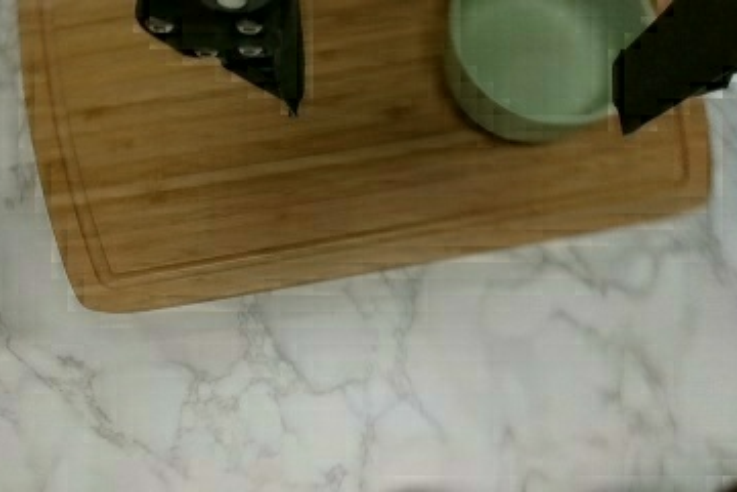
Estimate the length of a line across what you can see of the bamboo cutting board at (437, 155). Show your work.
Real size ≈ 42.5 cm
Endpoints: (37, 155), (707, 155)
Apparent size = 707 - 37 = 670 px
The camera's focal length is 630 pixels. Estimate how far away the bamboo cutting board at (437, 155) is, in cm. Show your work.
Distance from the camera = focal length · real size / apparent size = 630 · 42.5 / 670 = 40.0 cm
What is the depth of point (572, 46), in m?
0.410
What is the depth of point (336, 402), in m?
0.392
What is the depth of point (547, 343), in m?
0.402
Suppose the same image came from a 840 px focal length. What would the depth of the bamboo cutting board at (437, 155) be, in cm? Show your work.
Distance from the camera = focal length · real size / apparent size = 840 · 42.5 / 670 = 53.3 cm
